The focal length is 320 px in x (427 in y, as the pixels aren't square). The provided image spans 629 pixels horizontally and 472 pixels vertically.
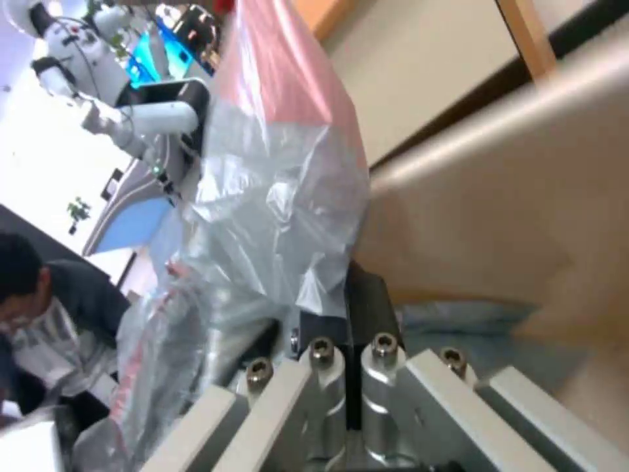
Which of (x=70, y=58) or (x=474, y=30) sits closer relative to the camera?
(x=474, y=30)

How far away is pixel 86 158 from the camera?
16.582 feet

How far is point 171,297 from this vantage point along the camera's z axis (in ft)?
2.48

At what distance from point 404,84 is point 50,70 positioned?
186.7 cm

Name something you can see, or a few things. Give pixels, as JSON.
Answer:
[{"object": "bag", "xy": [274, 197]}]

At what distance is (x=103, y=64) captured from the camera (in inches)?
67.75

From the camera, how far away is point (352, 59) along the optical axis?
1.267ft

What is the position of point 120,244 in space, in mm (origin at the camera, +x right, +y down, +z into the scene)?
(-3479, 107, 5619)

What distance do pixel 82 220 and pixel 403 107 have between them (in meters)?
6.26

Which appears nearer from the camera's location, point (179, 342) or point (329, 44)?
point (329, 44)

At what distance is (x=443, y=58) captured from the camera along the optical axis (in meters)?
0.37

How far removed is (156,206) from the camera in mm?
5713

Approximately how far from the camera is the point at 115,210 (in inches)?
210.49

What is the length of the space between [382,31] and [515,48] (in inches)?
5.57

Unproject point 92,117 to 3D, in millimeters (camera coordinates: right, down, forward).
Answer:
(-1088, -432, 1532)

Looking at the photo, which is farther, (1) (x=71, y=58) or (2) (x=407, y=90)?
(1) (x=71, y=58)

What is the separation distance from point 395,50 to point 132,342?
710 millimetres

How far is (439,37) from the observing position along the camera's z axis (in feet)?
1.15
